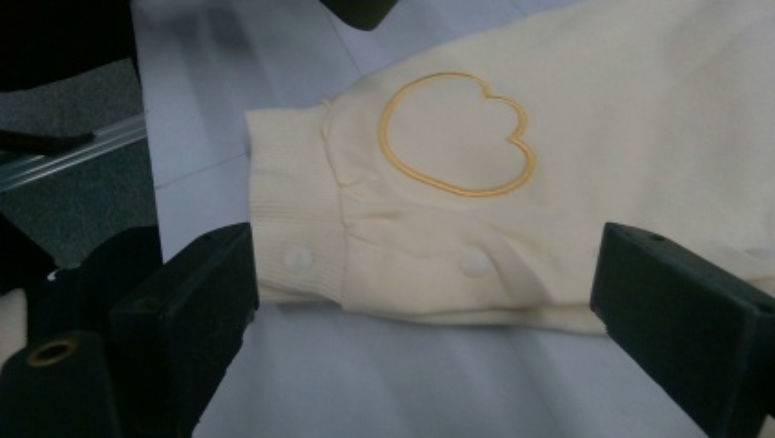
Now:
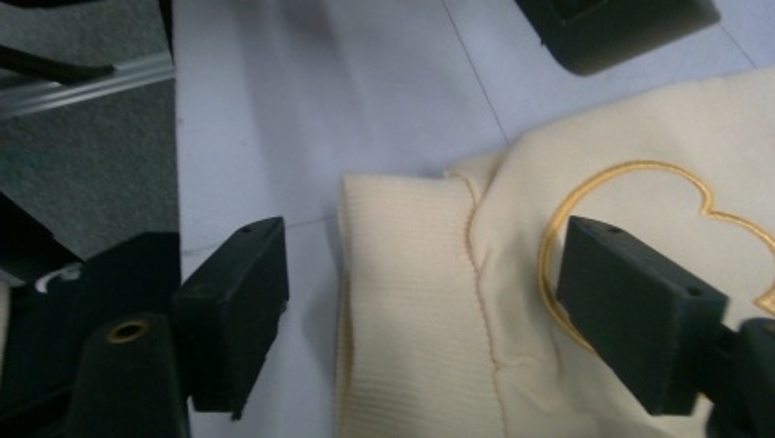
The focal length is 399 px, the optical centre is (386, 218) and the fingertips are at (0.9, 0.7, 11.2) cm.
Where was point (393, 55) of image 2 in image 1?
[289, 49]
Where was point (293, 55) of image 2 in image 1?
[221, 58]
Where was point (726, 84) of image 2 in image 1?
[501, 28]
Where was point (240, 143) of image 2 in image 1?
[190, 117]
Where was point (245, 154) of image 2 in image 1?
[194, 123]
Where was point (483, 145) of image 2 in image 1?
[347, 84]
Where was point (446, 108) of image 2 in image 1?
[325, 73]
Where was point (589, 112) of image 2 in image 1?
[409, 56]
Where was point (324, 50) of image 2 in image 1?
[242, 53]
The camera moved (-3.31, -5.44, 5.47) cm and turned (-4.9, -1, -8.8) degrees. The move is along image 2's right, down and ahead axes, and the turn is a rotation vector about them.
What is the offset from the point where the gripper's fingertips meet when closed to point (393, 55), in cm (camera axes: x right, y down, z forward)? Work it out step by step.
Match in image 1: (289, 49)
Lens distortion: small
With the camera's turn undone = (289, 49) rotated by (4.9, 1, 8.8) degrees = (323, -5)
Parallax in x = 323 - 393 = -70 px
Pixels from centre = 323 - 386 = -63 px
Depth = (focal length * move right - pixels from centre * move ahead) / parallax = (399 * (-3.31) - (-63) * 5.47) / (-70) = (-1320.69 - (-344.61)) / (-70) = -976.08 / (-70) = 13.9 cm
Right of the camera = (x - centre x) * depth / focal length = (393 - 386) * 13.9 / 399 = 0.2 cm
Down from the camera = (y - centre y) * depth / focal length = (55 - 218) * 13.9 / 399 = -5.7 cm
From the fingertips = (right, down, depth) - fingertips = (0.2, -5.7, 13.9) - (0.9, 0.7, 11.2) = (-0.7, -6.4, 2.7) cm
Is that point where the fingertips would close? no
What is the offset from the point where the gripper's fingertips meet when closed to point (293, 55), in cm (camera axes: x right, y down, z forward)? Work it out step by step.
Match in image 1: (221, 58)
Lens distortion: small
With the camera's turn undone = (221, 58) rotated by (4.9, 1, 8.8) degrees = (252, -6)
Parallax in y = -6 - 55 = -61 px
Pixels from centre = -6 - 218 = -224 px
Depth = (focal length * move down - pixels from centre * move ahead) / parallax = (399 * (-5.44) - (-224) * 5.47) / (-61) = (-2170.56 - (-1225.28)) / (-61) = -945.28 / (-61) = 15.5 cm
Right of the camera = (x - centre x) * depth / focal length = (293 - 386) * 15.5 / 399 = -3.6 cm
Down from the camera = (y - centre y) * depth / focal length = (55 - 218) * 15.5 / 399 = -6.3 cm
From the fingertips = (right, down, depth) - fingertips = (-3.6, -6.3, 15.5) - (0.9, 0.7, 11.2) = (-4.5, -7.0, 4.3) cm
Is that point where the fingertips would close? no
